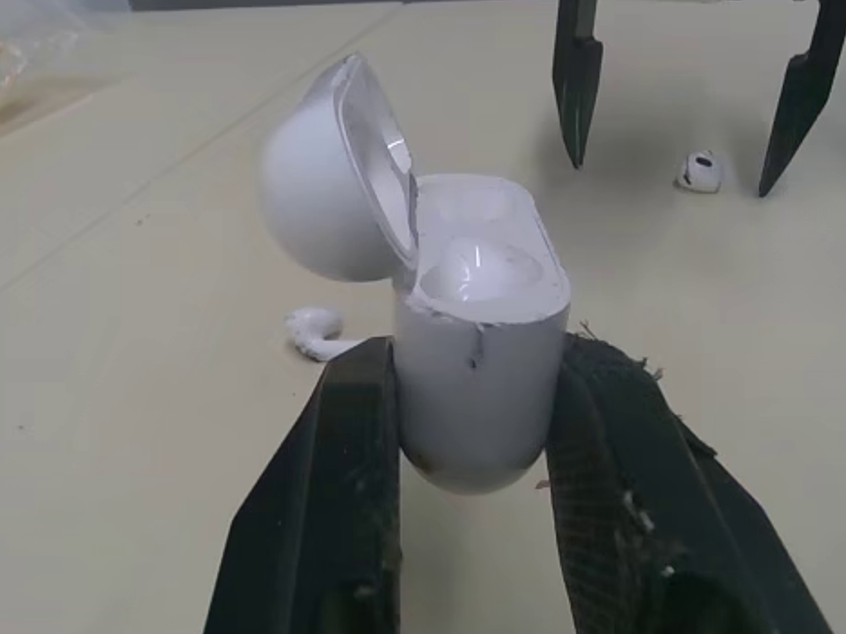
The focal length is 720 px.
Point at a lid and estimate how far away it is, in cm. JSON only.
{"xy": [330, 169], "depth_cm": 7.6}
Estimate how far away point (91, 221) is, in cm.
32.3
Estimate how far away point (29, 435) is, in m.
0.21
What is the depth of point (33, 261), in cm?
29.7
